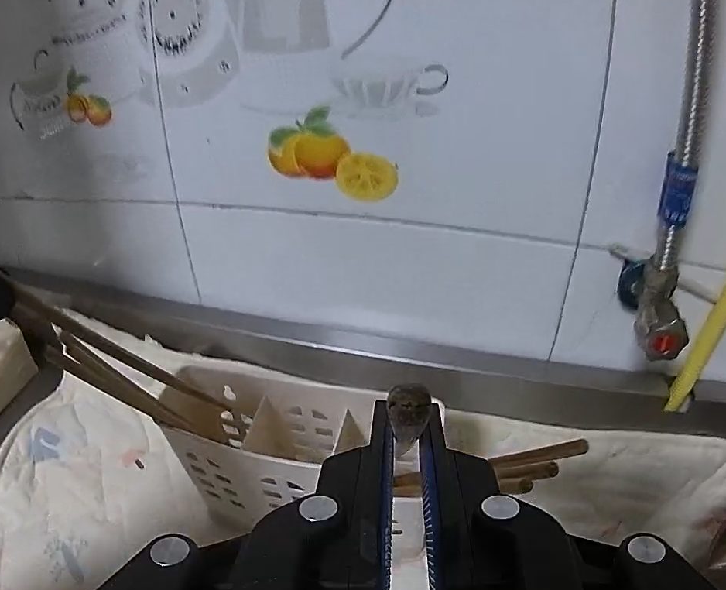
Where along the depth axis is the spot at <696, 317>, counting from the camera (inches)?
About 12.2 in from the camera.
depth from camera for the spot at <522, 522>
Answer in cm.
Somewhere near 7.2 cm.
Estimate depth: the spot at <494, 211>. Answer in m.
Maybe 0.320 m.
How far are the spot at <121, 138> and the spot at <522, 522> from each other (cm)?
It comes to 42.9 cm.
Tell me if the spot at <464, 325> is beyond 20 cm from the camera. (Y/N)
Y
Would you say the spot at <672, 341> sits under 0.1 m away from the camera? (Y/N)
N
